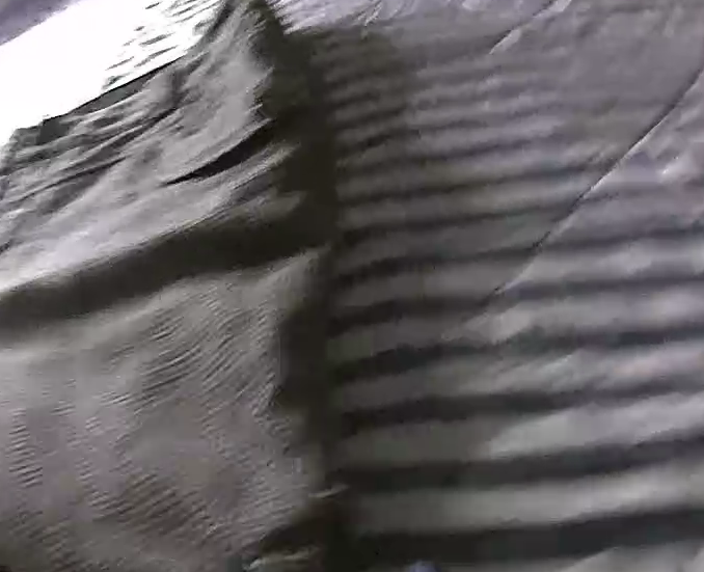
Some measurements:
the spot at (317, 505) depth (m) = 0.165
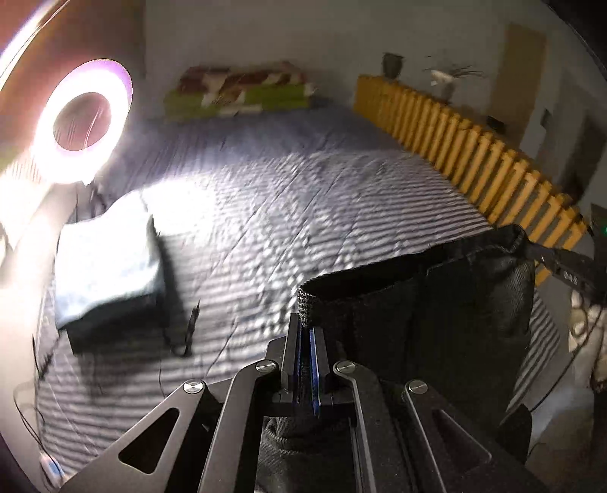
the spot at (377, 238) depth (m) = 0.561
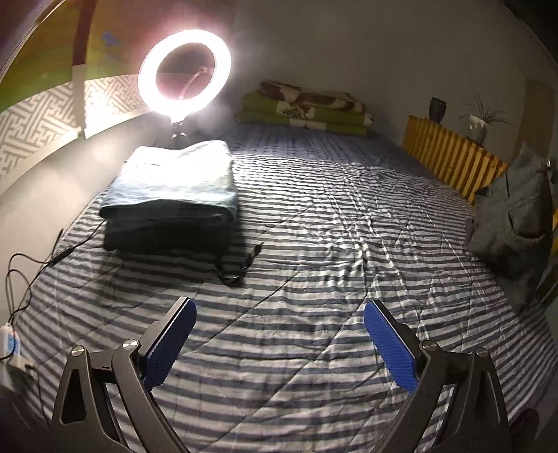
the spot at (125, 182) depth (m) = 0.348
